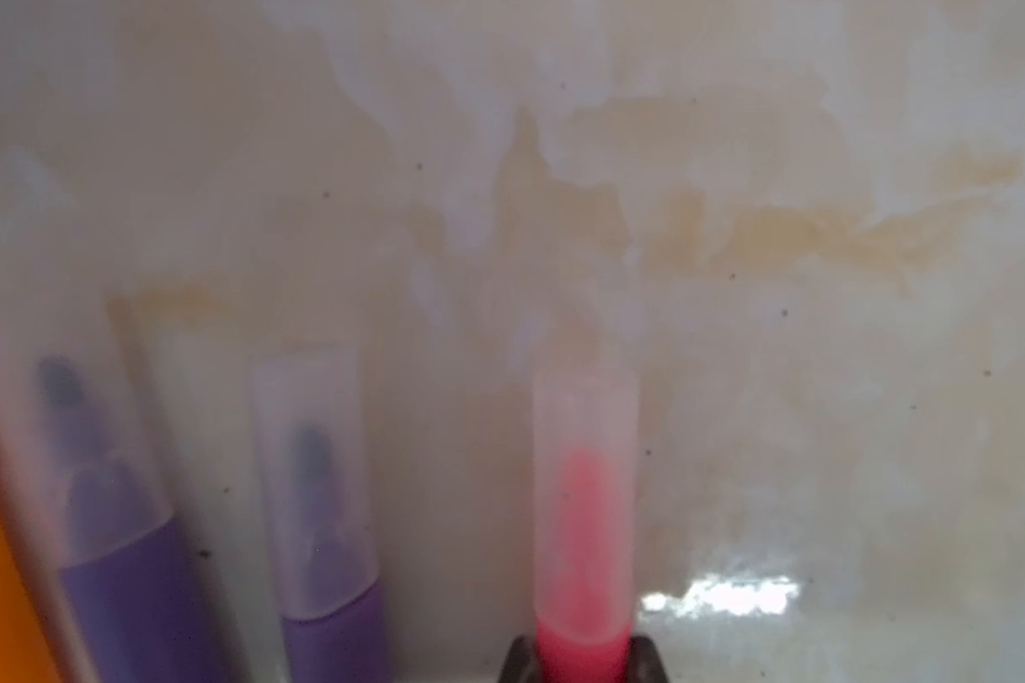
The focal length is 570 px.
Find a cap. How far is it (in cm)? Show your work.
Position in the image: (52, 384)
Opposite edges: (21, 300), (105, 553)
Size in pixels = sqrt((105 - 21)^2 + (553 - 300)^2) = 267 px
Physical size ≈ 3.8 cm
Depth = focal length * physical size / size in pixels = 570 * 3.8 / 267 = 8.1 cm
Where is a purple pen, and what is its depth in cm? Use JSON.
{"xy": [305, 387], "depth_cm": 9.1}
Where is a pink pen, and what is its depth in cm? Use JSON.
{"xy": [579, 679], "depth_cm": 8.0}
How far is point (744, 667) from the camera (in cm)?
10.5
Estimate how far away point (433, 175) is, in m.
0.086
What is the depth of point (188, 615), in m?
0.089
